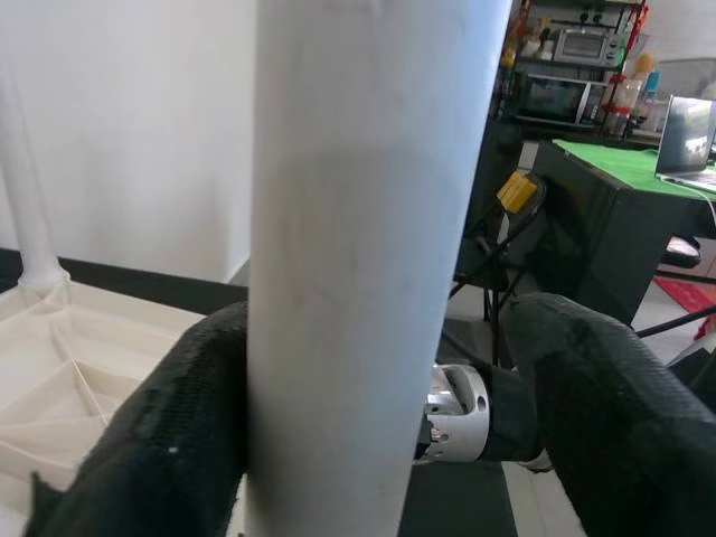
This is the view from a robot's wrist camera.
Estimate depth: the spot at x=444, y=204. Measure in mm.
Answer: 61
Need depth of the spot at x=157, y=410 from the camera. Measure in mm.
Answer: 60
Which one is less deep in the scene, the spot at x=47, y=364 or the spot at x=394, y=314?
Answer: spot at x=394, y=314
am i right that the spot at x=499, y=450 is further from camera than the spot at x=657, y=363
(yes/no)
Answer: Yes
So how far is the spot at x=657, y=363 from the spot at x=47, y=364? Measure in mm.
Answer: 530
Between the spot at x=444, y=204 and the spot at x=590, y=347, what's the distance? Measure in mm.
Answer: 34
